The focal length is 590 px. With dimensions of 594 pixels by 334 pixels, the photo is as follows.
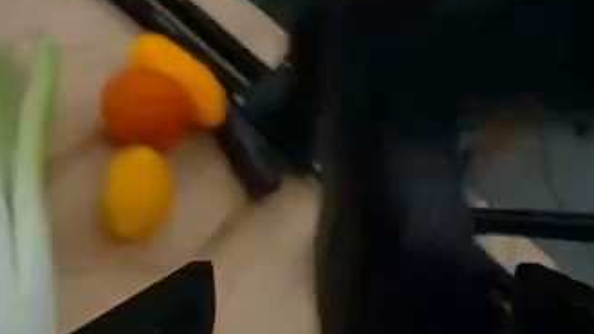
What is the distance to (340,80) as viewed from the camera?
9.9 cm

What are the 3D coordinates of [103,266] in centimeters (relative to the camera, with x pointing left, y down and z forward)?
(14.5, 7.5, 44.1)

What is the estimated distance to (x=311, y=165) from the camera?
616 mm

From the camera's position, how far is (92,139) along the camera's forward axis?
0.51m

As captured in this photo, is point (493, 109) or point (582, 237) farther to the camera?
point (582, 237)

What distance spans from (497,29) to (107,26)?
1.919 feet

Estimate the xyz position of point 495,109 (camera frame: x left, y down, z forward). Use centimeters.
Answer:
(-3.3, -1.0, 9.7)

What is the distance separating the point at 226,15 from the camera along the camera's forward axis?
73.2 centimetres

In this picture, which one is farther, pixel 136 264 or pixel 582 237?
pixel 582 237

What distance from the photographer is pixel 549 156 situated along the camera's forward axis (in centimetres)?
289.3

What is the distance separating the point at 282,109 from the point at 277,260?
0.532 ft

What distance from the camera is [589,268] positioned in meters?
2.42

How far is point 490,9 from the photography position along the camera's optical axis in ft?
0.30

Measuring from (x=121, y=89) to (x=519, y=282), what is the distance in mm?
445

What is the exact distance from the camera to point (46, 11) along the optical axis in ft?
1.92

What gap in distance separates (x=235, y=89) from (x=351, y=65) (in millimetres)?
546

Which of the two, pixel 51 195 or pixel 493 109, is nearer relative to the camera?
pixel 493 109
